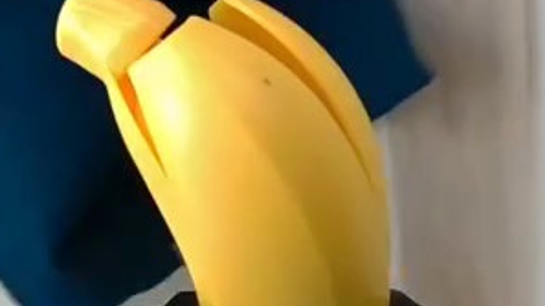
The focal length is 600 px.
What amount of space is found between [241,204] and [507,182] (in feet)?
0.444

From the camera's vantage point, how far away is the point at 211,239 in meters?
0.083

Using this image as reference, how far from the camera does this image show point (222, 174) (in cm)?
8.0

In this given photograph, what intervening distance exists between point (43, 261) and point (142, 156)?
0.088 metres

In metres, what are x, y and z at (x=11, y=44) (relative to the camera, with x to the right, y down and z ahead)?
(-0.063, -0.026, 0.145)

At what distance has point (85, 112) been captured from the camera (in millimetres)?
150

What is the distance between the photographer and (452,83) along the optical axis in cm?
18.3

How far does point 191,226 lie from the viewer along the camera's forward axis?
0.083 m

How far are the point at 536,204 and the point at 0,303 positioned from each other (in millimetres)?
196

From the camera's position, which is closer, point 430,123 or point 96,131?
point 96,131

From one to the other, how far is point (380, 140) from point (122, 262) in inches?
3.47

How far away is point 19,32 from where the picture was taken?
14.5 cm

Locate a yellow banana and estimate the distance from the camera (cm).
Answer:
(257,233), 8.2 cm

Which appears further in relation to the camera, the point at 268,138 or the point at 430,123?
the point at 430,123

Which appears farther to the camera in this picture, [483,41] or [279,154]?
[483,41]

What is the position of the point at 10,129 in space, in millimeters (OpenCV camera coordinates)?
(-66, -6, 148)

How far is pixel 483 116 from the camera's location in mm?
186

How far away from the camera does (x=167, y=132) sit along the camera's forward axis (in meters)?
0.080
